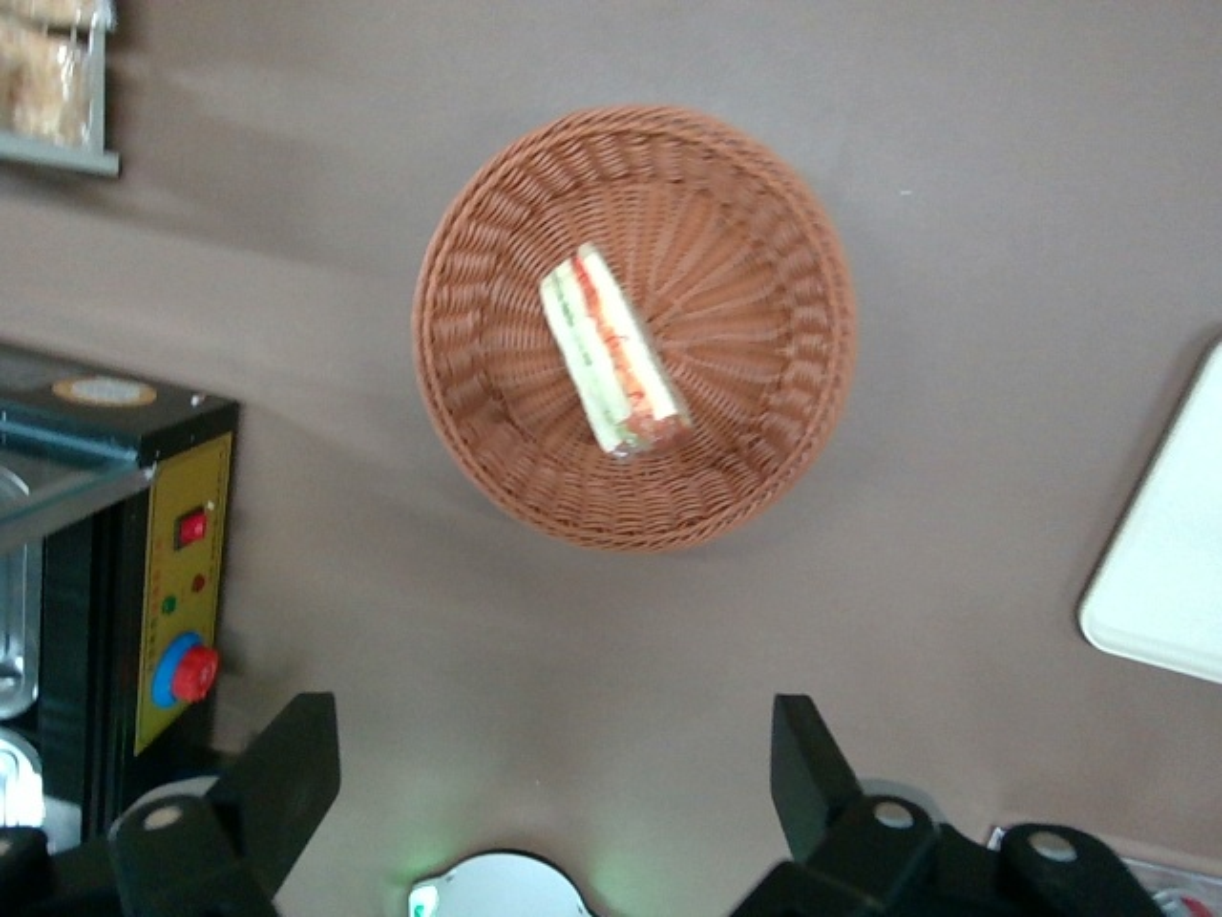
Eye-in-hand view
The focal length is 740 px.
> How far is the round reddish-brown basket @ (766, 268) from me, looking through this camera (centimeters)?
~51.2 cm
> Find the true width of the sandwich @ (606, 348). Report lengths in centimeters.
~5.3 cm
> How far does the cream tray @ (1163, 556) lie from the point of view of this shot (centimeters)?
~56.4 cm
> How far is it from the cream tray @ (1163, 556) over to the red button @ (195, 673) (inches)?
~29.3 in
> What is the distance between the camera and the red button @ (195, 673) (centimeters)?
~55.9 cm
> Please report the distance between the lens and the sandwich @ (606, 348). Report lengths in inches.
~18.0 in
